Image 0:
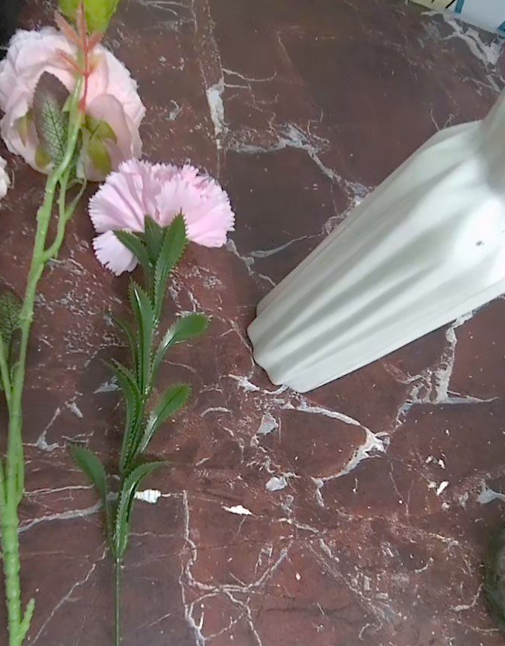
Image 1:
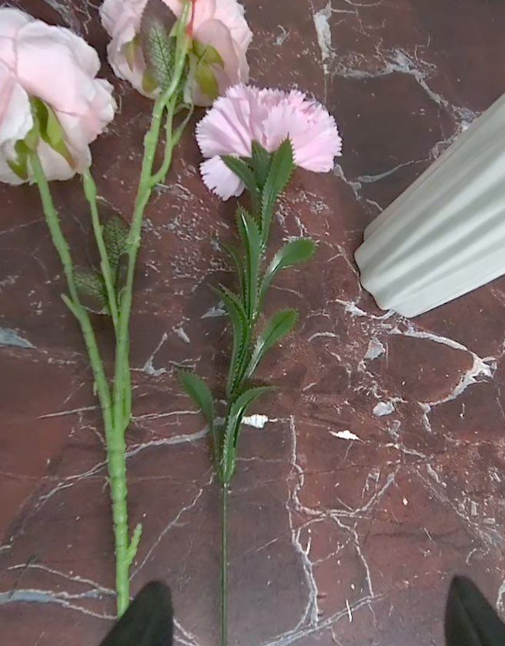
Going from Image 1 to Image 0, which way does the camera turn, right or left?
right

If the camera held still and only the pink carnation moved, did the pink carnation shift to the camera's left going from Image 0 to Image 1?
no

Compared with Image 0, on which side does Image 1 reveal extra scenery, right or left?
left

